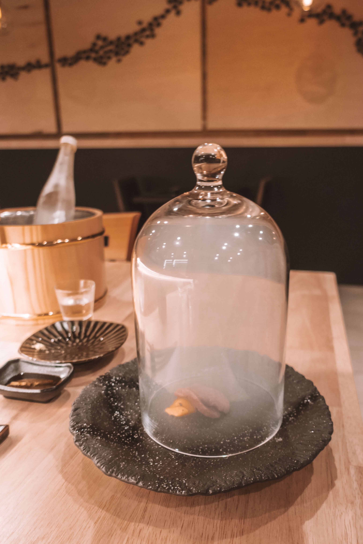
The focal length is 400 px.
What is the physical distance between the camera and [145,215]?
2.52m

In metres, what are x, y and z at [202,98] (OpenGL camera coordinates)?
(0.14, 1.15, -2.67)

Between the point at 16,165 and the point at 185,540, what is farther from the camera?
the point at 16,165

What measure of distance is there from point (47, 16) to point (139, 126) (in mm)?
1020

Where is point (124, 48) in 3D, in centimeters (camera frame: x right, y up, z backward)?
(-39, 153, -274)

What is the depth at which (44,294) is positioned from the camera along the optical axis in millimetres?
794

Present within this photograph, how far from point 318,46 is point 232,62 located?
52 cm

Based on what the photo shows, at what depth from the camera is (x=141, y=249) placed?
0.46 meters

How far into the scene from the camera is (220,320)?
0.48 metres

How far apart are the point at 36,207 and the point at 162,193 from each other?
1833 mm

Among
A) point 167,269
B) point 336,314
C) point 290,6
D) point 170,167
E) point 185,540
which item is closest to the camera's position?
point 185,540

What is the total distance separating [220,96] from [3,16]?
158 cm

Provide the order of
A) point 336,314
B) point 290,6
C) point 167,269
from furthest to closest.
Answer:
point 290,6 > point 336,314 > point 167,269

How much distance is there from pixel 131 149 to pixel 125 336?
8.14 ft

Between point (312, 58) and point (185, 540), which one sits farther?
point (312, 58)

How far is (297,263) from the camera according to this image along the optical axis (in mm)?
2801

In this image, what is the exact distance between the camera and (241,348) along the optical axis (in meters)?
0.48

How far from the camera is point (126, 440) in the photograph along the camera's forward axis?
419mm

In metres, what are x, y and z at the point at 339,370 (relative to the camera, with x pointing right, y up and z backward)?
(0.24, -0.15, -0.60)

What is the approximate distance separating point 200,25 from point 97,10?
0.76 m

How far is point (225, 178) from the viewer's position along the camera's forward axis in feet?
9.02

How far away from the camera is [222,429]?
0.41 metres

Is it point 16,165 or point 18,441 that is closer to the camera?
point 18,441
